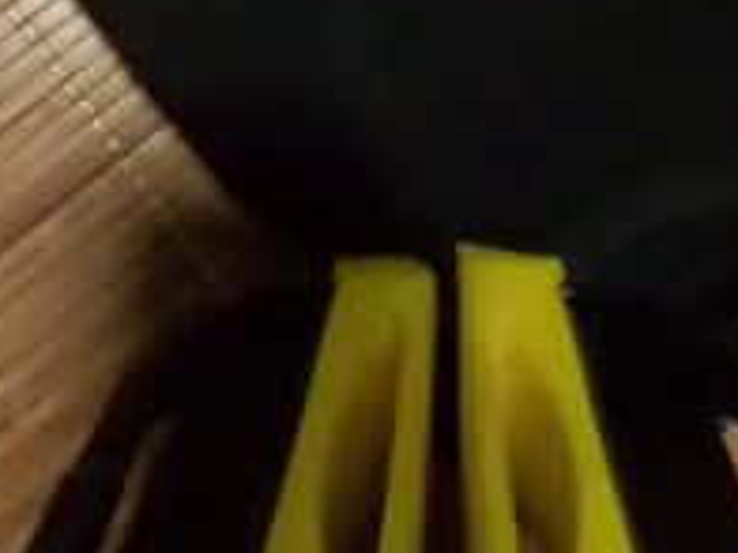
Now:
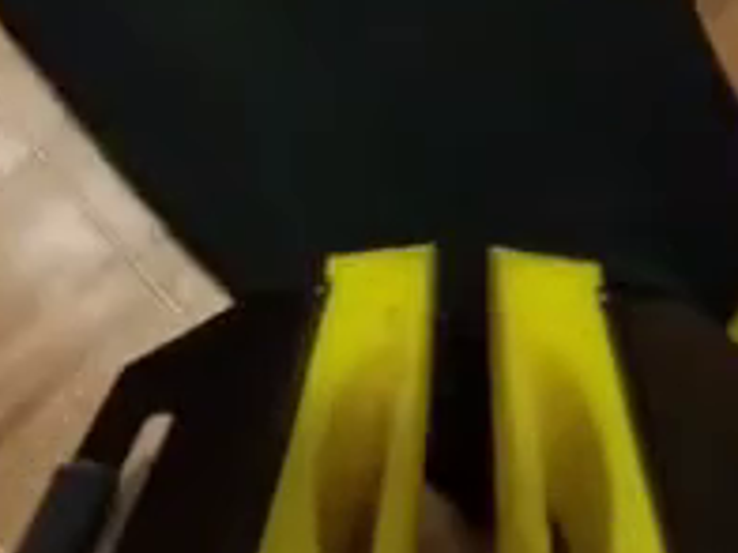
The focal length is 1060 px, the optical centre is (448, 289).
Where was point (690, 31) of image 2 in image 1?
out of view
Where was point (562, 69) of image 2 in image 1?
out of view
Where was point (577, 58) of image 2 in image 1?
out of view
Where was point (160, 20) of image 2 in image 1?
out of view
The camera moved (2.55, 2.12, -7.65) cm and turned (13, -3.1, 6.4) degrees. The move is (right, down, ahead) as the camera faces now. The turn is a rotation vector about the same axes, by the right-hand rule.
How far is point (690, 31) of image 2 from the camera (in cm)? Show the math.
Match in image 1: out of view, so can't triangulate
Estimated depth ≈ 30.2 cm
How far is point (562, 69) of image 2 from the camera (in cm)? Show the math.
Match in image 1: out of view, so can't triangulate
Estimated depth ≈ 29.1 cm
